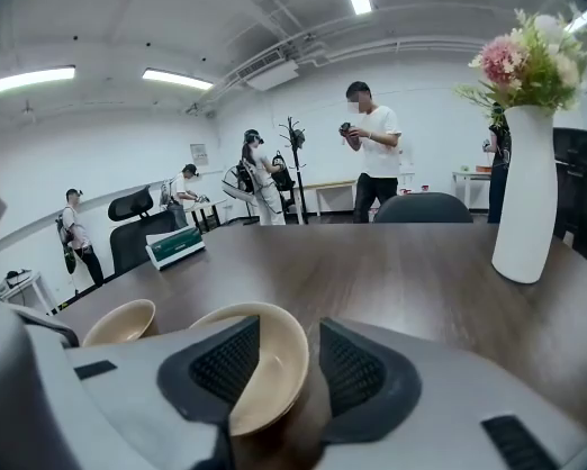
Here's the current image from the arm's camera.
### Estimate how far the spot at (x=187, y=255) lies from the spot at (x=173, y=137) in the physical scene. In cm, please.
380.3 cm

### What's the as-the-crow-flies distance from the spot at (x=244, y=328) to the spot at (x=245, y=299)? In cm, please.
17.4 cm

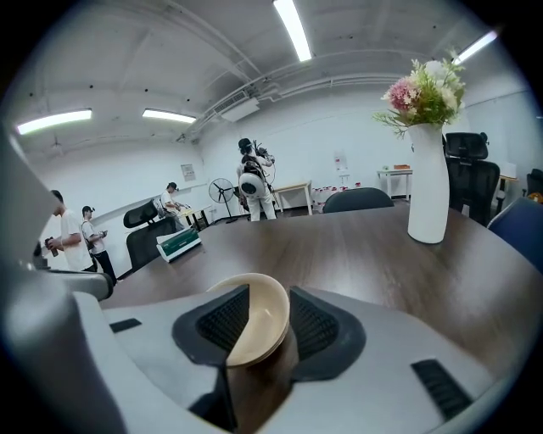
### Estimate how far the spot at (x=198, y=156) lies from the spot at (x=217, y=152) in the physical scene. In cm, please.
75.9 cm

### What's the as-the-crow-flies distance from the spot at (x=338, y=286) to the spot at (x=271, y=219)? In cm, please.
43.3 cm

